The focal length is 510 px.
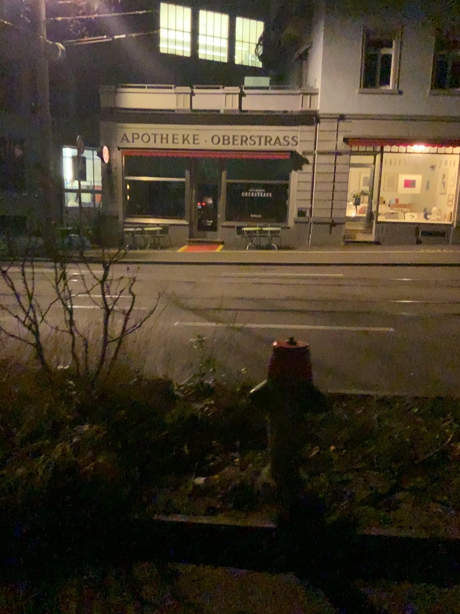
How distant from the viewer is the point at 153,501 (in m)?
2.45

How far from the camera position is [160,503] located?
2.44 m

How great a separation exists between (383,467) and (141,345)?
5.68 feet

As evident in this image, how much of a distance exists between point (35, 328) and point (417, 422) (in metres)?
2.36

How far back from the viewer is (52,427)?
292cm

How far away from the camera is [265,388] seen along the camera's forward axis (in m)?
2.40

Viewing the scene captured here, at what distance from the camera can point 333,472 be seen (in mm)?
2629

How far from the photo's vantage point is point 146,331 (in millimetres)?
3525

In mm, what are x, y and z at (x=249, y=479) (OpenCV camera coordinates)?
(100, 893, 2545)

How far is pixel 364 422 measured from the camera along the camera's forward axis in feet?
10.5

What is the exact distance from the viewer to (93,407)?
301 cm

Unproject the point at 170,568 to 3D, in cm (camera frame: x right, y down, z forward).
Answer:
(-25, 112, 213)

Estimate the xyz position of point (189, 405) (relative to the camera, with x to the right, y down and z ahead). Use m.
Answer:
(-0.25, 0.66, 3.23)

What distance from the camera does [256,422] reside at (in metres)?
2.96

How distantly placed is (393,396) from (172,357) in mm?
1540
